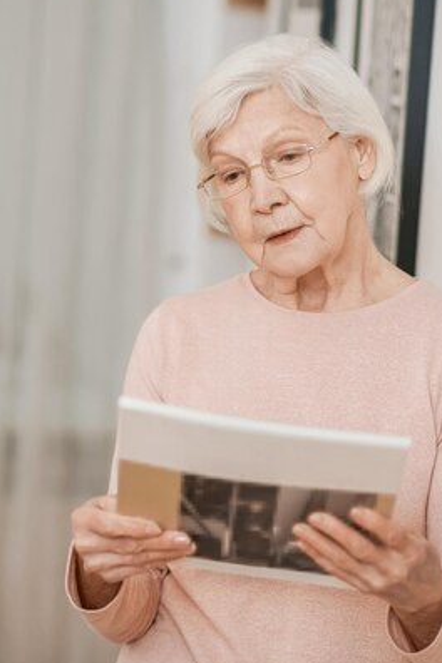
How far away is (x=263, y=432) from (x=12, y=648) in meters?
1.91

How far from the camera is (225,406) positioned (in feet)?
4.97

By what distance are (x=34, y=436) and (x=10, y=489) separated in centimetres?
13

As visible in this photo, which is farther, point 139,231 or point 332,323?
point 139,231

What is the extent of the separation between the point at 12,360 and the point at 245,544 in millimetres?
1630

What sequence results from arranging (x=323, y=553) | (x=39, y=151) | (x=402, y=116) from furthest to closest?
(x=39, y=151)
(x=402, y=116)
(x=323, y=553)

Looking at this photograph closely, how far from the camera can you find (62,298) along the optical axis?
9.38 ft

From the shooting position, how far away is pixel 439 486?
1.41 meters

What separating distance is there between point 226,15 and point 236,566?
1949 mm

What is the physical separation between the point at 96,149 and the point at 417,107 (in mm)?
1206

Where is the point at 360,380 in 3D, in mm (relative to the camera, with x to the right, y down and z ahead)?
(154, 54, 1468)

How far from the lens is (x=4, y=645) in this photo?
2890 millimetres

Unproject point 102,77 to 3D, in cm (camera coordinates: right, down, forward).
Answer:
(-25, -54, 284)

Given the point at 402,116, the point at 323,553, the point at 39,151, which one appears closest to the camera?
the point at 323,553

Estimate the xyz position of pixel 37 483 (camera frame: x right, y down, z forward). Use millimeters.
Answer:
(-388, 321, 2863)

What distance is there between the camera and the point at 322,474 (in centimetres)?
116

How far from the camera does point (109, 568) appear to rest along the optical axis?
1.36 metres

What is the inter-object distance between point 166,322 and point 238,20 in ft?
5.32

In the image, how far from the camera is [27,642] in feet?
9.48

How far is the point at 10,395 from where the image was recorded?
9.37ft

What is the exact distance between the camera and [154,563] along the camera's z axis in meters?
1.33

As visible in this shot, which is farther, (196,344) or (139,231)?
(139,231)

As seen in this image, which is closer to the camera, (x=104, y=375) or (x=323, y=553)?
(x=323, y=553)
